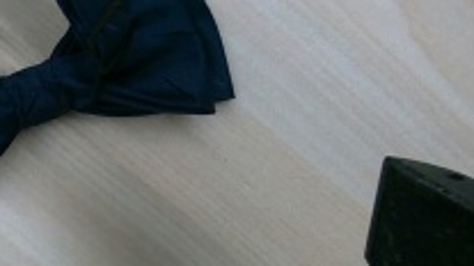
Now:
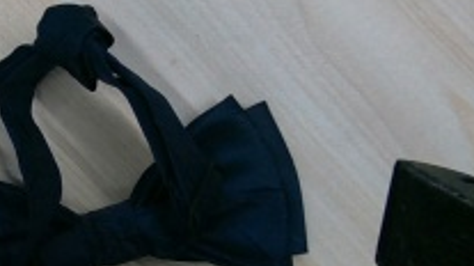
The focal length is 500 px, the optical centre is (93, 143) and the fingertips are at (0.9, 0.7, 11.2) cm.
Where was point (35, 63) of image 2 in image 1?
out of view
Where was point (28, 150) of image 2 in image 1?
out of view
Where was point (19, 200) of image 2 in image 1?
out of view
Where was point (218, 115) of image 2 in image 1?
out of view
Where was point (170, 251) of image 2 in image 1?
[87, 96]
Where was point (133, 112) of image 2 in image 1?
out of view
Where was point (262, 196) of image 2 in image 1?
[176, 40]
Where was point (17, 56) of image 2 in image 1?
out of view
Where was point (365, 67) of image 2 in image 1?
out of view
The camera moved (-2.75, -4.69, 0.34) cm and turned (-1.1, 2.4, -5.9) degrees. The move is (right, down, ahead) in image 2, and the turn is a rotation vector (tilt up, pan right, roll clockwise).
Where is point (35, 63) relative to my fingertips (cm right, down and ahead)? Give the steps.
Match in image 1: out of view, so can't triangulate
Depth ~ 14.0 cm
Right of the camera = (x - centre x) * depth / focal length = (35 - 93) * 14.0 / 500 = -1.6 cm
Down from the camera = (y - centre y) * depth / focal length = (63 - 143) * 14.0 / 500 = -2.2 cm
From the fingertips = (right, down, depth) - fingertips = (-1.6, -2.2, 14.0) - (0.9, 0.7, 11.2) = (-2.5, -2.9, 2.8) cm
Between the fingers? no
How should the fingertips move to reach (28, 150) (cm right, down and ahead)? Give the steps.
Match in image 1: out of view, so can't triangulate
Depth ~ 14.0 cm
Right of the camera = (x - centre x) * depth / focal length = (28 - 93) * 14.0 / 500 = -1.8 cm
Down from the camera = (y - centre y) * depth / focal length = (150 - 143) * 14.0 / 500 = 0.2 cm
From the fingertips = (right, down, depth) - fingertips = (-1.8, 0.2, 14.0) - (0.9, 0.7, 11.2) = (-2.7, -0.5, 2.8) cm
Between the fingers? no
